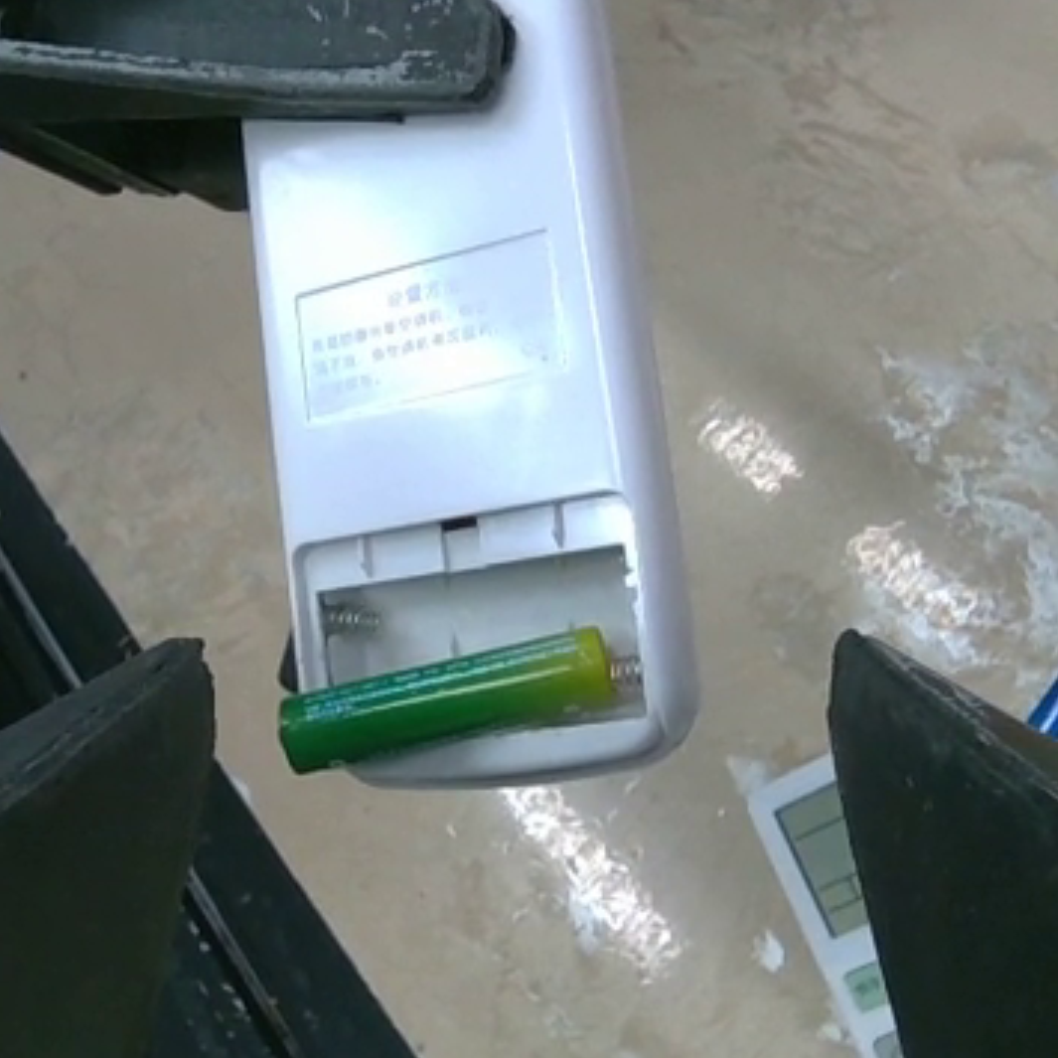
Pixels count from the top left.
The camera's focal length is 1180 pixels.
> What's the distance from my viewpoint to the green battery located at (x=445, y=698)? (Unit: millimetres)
Measured from the camera, the green battery located at (x=445, y=698) is 147 mm away.
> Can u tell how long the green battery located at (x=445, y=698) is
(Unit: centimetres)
Measured end to end, the green battery located at (x=445, y=698) is approximately 4.4 cm.
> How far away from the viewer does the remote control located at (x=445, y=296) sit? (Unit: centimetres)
The distance from the camera to the remote control located at (x=445, y=296) is 15.2 cm.
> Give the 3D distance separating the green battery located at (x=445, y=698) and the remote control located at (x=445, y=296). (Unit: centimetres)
A string stretched from the green battery located at (x=445, y=698) to the remote control located at (x=445, y=296) would measure 5.1 cm.
